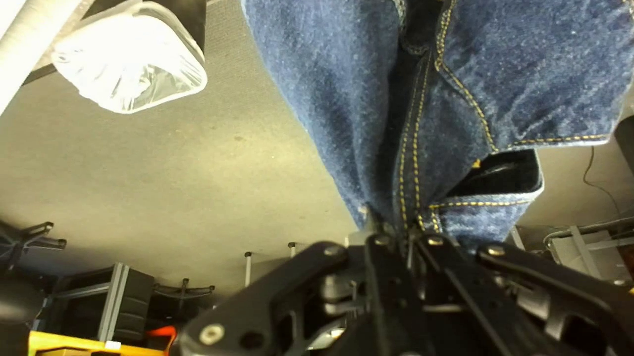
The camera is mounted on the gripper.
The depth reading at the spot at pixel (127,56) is 1146 mm.
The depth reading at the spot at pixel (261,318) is 91 mm.
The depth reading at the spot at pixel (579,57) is 142 mm.
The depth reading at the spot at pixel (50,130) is 2102 mm.
